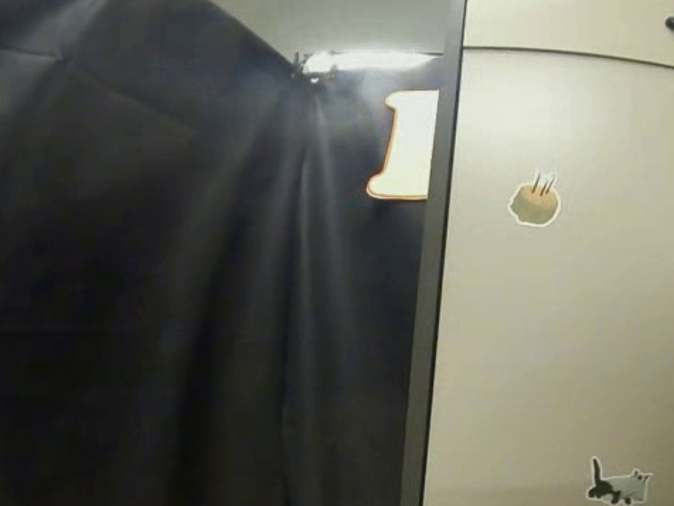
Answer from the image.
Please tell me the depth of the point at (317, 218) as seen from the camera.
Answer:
95.3 centimeters.
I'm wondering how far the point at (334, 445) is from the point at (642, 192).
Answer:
80.9 centimeters.
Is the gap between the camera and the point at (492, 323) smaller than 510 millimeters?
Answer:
Yes.
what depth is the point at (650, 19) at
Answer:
30.6 centimeters.
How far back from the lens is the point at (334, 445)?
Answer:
86.0 centimeters.
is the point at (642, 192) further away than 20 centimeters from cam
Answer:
Yes.
